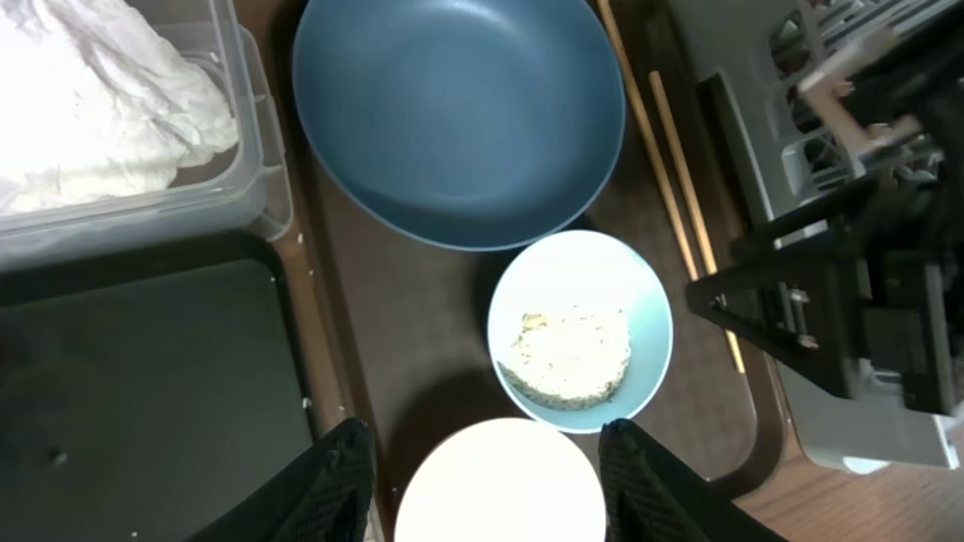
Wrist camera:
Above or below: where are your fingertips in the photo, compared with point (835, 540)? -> above
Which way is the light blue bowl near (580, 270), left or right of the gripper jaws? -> right
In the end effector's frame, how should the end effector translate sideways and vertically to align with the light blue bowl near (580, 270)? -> right: 6.3 centimeters and down: 7.1 centimeters
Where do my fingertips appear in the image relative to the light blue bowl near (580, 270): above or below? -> below
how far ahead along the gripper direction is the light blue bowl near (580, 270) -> approx. 22.4 centimeters
